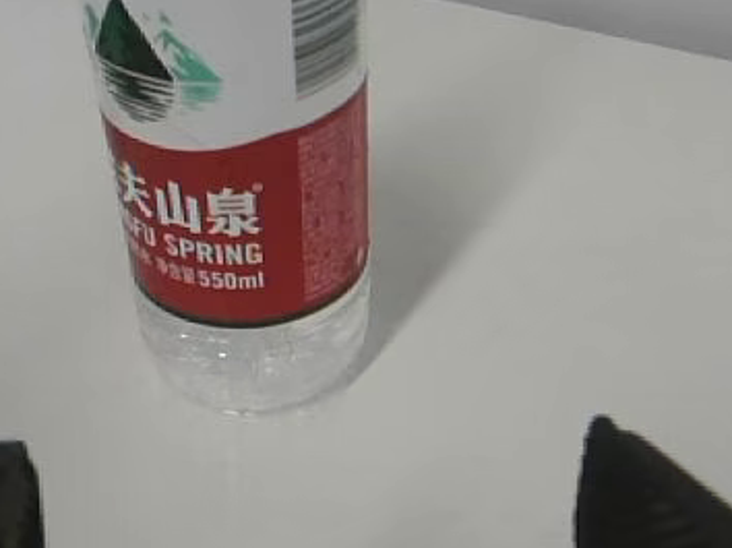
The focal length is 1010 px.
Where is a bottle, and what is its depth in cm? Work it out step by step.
Location: (222, 141)
Edge pixels: (104, 122), (367, 122)
Span in pixels = 367 - 104 = 263 px
Real span ≈ 6.2 cm
Distance from the camera = focal length × real span / span in pixels = 1010 × 6.2 / 263 = 23.8 cm
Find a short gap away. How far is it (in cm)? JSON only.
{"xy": [302, 532], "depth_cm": 24.7}
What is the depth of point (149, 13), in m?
0.207
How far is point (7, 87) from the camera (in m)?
0.438
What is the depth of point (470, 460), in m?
0.262
